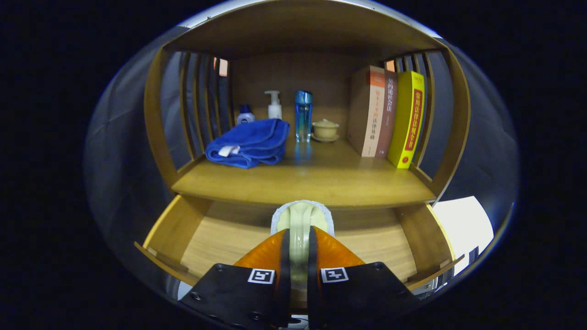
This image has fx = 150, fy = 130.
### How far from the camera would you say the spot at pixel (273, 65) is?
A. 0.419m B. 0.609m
A

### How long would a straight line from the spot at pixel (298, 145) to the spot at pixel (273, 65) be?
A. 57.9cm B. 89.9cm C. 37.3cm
C

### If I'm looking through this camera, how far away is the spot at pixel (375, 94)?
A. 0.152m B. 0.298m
B

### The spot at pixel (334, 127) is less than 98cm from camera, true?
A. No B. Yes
B

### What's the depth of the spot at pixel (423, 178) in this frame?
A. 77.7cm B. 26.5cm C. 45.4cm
B

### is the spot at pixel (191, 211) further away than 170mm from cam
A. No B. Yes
B

